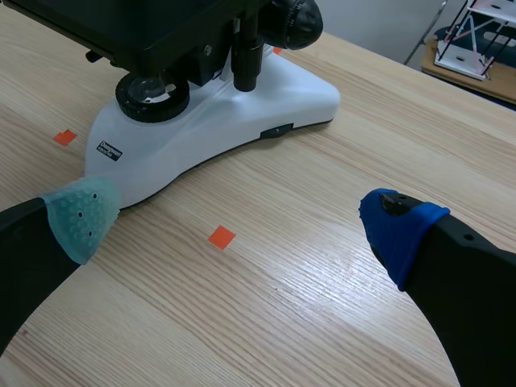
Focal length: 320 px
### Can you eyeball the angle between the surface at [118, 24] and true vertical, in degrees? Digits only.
84

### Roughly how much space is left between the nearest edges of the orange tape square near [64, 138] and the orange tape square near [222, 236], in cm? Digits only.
19.6

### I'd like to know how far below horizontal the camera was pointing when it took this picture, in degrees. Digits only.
59

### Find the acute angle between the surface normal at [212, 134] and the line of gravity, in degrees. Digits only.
85

